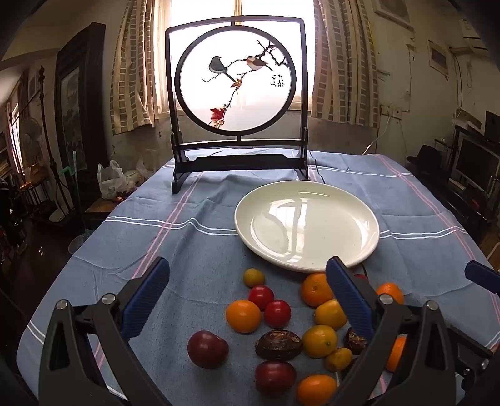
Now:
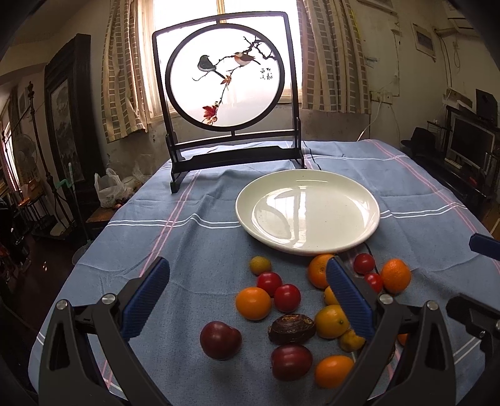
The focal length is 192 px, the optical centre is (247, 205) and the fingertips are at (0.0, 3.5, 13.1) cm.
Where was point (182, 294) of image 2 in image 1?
[173, 300]
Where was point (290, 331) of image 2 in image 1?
[277, 348]
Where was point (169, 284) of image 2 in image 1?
[166, 286]
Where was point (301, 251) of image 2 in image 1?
[295, 268]
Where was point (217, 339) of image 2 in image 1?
[205, 348]
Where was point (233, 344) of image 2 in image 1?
[220, 355]
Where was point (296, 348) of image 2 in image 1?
[281, 365]
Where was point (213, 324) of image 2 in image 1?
[202, 333]
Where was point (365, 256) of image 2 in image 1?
[360, 278]
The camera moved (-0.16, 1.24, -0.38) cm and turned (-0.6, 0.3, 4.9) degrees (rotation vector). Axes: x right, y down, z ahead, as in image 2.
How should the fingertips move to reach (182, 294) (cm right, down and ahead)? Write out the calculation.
Match in image 1: (173, 300)
Lens distortion: too large to triangulate
Depth by eye: about 21.5 cm
Right of the camera: about -8.2 cm
Down from the camera: about 11.4 cm
Offset = (right, down, depth) - fingertips = (-8.2, 11.4, 21.5) - (0.0, 3.5, 13.1) = (-8.2, 7.9, 8.4) cm
Between the fingers? no
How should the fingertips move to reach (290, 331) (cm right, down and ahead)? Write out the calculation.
Match in image 1: (277, 348)
Lens distortion: too large to triangulate
Depth by eye: about 14.4 cm
Right of the camera: about 4.0 cm
Down from the camera: about 11.4 cm
Offset = (right, down, depth) - fingertips = (4.0, 11.4, 14.4) - (0.0, 3.5, 13.1) = (4.0, 7.9, 1.3) cm
Between the fingers? no
